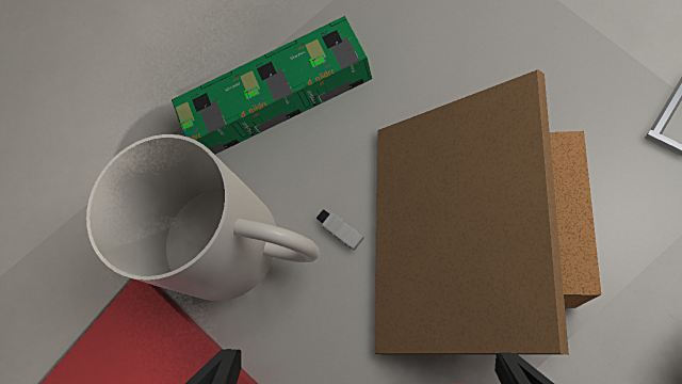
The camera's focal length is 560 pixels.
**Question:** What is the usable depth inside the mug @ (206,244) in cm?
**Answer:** Around 9.1 cm

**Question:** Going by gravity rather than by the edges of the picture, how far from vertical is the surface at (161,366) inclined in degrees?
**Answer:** Around 90 deg

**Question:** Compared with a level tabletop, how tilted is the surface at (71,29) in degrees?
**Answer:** Around 0 deg

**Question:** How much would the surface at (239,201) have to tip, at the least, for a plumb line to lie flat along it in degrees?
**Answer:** Around 0 deg

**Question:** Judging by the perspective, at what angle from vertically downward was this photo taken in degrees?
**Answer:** Around 20 deg

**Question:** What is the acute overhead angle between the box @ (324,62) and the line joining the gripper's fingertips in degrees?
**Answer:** Around 24 deg

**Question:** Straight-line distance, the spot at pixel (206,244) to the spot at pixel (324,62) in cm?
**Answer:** Around 15.2 cm

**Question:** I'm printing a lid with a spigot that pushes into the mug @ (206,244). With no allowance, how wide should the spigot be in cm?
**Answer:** Around 7.9 cm

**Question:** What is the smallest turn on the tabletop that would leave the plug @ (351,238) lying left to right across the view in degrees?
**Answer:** Around 39 deg

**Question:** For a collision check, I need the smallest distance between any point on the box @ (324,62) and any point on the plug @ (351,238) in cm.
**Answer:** Around 7.7 cm

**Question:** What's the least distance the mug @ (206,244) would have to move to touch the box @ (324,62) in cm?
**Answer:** Around 2.6 cm

